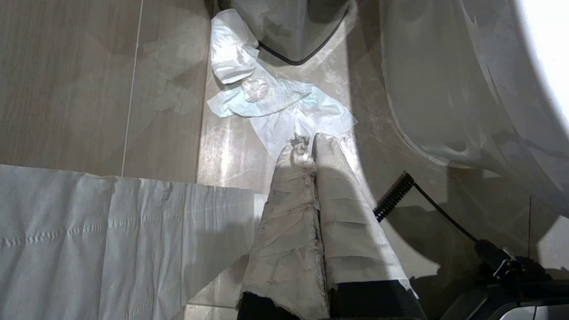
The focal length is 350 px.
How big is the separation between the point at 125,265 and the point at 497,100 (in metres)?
0.30

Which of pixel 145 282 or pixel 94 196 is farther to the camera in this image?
pixel 145 282

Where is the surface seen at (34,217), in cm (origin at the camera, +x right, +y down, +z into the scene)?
(-8.3, 1.9, 11.2)

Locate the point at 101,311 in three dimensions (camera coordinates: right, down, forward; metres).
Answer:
(-0.084, 0.070, 0.156)

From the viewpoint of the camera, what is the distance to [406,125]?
2.015 ft

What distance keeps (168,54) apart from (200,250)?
0.928ft

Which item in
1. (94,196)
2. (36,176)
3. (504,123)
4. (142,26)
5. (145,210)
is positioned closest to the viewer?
(36,176)

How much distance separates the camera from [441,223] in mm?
622

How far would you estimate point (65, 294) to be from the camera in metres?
0.13

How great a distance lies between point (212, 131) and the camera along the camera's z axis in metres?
0.64

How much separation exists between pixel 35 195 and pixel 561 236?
2.522 ft

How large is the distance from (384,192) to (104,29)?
49.9 centimetres

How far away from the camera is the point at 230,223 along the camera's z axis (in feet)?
1.49

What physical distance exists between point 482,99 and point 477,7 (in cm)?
8.0

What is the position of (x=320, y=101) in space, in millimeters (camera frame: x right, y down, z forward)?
(66, -107, 642)

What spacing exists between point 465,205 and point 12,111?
657mm

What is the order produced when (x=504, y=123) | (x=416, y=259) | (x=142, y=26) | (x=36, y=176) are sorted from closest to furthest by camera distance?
(x=36, y=176) → (x=504, y=123) → (x=142, y=26) → (x=416, y=259)

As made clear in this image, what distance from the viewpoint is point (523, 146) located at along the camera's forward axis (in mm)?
274

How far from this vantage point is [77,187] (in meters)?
0.13

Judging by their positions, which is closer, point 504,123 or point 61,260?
point 61,260

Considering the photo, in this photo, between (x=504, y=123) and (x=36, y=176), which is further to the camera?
(x=504, y=123)

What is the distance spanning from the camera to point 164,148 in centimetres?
47.1

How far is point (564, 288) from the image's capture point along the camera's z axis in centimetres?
40.0
